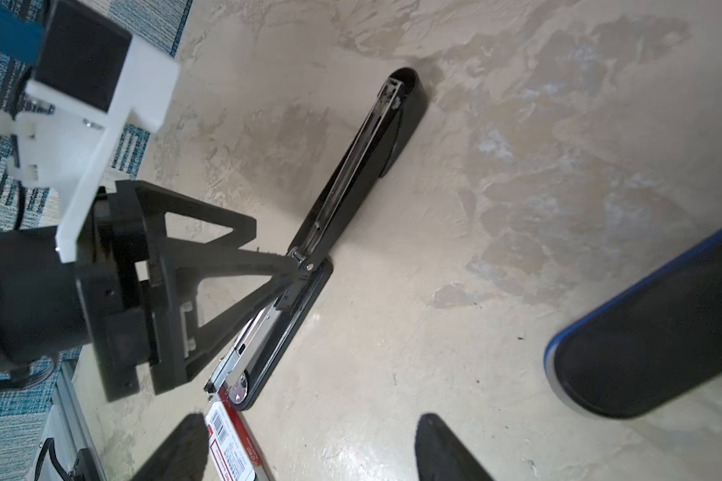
Query: Would lining up on the white-and-red barcoded card at column 232, row 457 mean heading right?
1: No
2: Yes
Result: 1: No
Query: Am I supposed to move up or down in my camera frame to point at the white-and-red barcoded card at column 232, row 457?
1: up
2: down
Result: 2: down
Query: Compute the distance along the gripper's forward axis from the finger tips to the white-and-red barcoded card at column 232, row 457.
1: 205 millimetres
2: 365 millimetres
3: 65 millimetres
4: 116 millimetres
Result: 4: 116 millimetres
